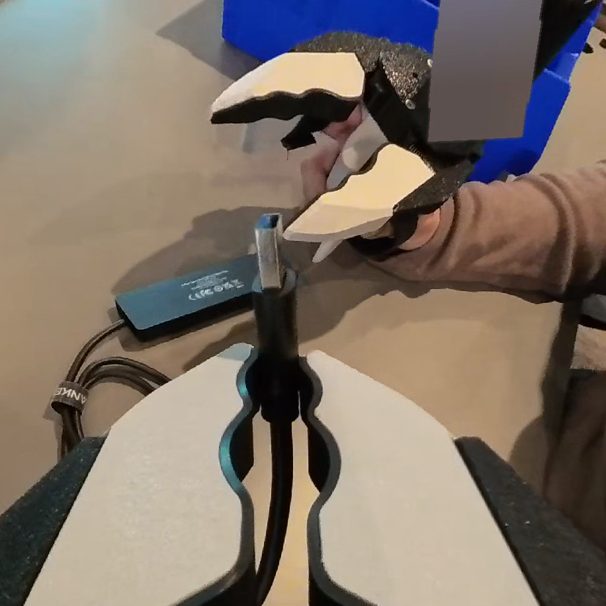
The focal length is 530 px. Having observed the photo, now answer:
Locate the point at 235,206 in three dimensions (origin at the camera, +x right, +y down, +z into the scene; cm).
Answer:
(-4.8, -6.2, 38.7)

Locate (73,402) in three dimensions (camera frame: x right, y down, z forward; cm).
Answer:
(-11.1, 5.0, 25.1)

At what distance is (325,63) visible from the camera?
291mm

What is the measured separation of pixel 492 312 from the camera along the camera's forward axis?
398mm

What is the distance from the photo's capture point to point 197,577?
0.064 metres

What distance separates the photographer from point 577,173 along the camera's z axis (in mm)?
424

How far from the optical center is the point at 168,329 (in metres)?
0.297

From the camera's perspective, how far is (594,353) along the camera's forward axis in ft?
1.516

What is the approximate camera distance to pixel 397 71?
309mm

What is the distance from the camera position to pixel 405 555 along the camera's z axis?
0.068 meters

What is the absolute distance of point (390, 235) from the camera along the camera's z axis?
0.318 meters

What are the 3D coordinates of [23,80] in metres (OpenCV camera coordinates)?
(-0.198, -0.151, 0.402)
